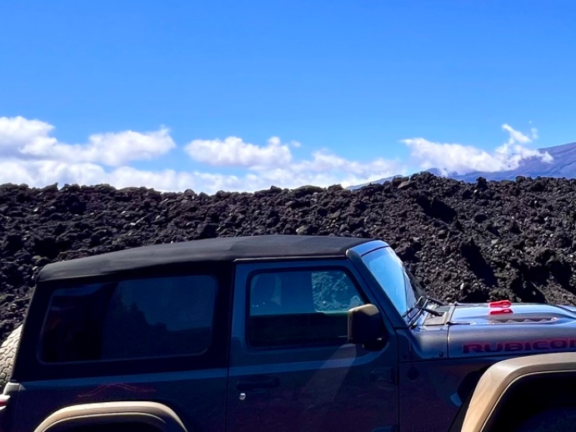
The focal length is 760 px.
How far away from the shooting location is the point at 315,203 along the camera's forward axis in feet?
50.6

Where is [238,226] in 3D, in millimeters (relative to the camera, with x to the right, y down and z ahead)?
(-758, 157, 14919)

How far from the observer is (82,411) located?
5036 millimetres

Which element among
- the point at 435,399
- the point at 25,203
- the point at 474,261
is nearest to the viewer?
the point at 435,399

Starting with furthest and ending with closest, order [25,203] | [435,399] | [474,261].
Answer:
[25,203] → [474,261] → [435,399]

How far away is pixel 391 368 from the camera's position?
4.78 metres

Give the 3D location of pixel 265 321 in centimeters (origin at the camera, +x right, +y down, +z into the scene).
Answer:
(-8, 64, 501)

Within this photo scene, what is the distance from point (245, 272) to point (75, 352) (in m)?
1.09

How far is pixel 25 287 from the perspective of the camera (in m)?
13.3

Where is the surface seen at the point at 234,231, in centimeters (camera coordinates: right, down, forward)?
(-83, 25, 1488)

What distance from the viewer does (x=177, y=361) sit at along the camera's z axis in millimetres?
5079

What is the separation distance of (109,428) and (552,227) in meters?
11.6

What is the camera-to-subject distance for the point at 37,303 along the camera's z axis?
528cm

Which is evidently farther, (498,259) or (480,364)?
(498,259)

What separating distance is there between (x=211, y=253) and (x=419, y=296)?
165cm

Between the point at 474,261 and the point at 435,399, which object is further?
the point at 474,261

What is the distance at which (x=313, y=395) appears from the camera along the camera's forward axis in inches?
191

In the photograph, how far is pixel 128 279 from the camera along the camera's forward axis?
17.2 feet

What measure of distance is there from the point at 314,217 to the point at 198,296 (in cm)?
977

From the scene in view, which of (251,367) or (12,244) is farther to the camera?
(12,244)

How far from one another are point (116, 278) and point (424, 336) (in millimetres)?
1936

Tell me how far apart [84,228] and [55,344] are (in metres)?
10.1

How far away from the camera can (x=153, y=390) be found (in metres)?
5.04
